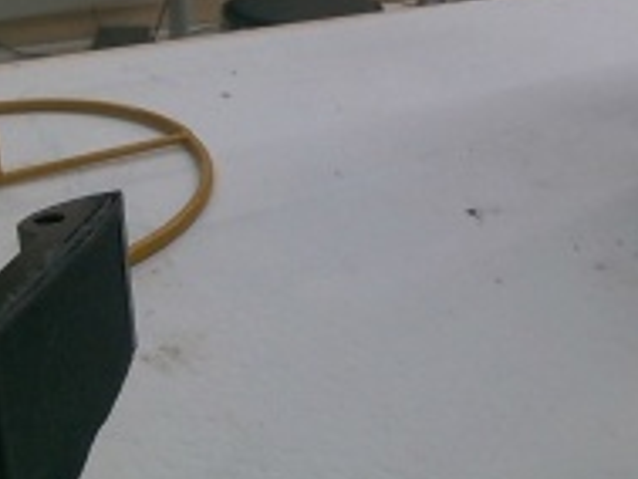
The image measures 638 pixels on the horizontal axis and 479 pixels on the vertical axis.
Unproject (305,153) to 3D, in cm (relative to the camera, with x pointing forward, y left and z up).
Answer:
(31.3, 0.6, 3.7)

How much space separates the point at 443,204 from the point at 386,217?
0.03 meters

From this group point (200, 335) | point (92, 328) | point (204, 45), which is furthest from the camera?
point (204, 45)

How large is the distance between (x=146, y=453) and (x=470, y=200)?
0.16 metres

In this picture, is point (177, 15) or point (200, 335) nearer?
point (200, 335)

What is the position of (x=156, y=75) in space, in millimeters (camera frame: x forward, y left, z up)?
(391, 87, 88)

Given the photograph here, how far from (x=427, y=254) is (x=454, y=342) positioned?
45 mm

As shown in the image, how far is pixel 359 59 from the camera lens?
42.2 centimetres

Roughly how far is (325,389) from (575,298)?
8.8cm

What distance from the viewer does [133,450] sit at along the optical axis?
0.569 ft

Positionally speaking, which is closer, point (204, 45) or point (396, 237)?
point (396, 237)

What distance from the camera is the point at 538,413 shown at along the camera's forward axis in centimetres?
18.5

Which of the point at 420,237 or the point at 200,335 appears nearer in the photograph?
the point at 200,335

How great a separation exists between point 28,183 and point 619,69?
33.0cm

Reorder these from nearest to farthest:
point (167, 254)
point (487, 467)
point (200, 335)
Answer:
1. point (487, 467)
2. point (200, 335)
3. point (167, 254)

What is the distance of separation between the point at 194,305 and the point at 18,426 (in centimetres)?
15.2

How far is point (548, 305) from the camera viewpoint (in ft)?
0.73

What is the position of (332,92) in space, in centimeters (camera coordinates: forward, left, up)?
(37.4, -0.7, 7.6)

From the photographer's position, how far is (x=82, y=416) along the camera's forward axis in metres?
0.08

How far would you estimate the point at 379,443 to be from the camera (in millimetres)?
177

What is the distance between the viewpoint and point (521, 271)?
24.0 centimetres

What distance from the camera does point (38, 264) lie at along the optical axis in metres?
0.08

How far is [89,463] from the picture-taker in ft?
0.56
